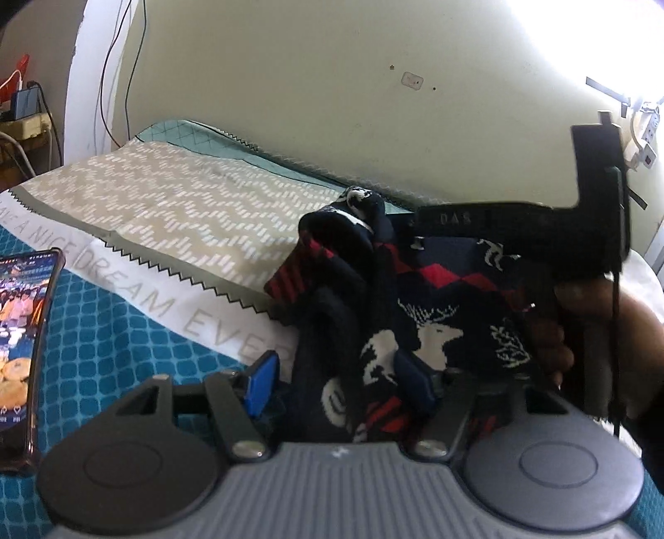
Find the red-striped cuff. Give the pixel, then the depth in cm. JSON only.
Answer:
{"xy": [299, 274], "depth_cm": 18.2}

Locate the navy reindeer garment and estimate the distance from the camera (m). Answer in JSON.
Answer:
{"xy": [415, 328], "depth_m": 0.176}

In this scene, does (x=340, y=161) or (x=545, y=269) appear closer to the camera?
(x=545, y=269)

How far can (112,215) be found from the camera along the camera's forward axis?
0.719 ft

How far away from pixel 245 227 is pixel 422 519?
269 millimetres

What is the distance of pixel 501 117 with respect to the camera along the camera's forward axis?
0.423m

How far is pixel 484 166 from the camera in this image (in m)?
0.477

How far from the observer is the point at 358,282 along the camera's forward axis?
175 mm

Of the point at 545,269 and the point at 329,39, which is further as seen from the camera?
the point at 329,39

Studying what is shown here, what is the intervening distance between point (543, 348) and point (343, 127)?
1.465ft

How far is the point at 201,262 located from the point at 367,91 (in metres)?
0.401

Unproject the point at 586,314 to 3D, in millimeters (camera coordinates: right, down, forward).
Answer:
(152, 16, 143)

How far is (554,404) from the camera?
0.229 feet

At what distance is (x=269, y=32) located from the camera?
0.374m

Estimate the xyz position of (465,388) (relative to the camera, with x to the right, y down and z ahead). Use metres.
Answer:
(0.040, 0.032, 0.087)

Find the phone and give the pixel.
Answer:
(25, 344)

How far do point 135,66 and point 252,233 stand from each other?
515 mm

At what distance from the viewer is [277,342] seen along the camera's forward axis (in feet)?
0.584

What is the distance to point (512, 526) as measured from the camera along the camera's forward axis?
35 millimetres

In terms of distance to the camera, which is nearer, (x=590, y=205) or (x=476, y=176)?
(x=590, y=205)

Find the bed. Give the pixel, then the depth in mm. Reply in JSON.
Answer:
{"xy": [166, 216], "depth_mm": 245}
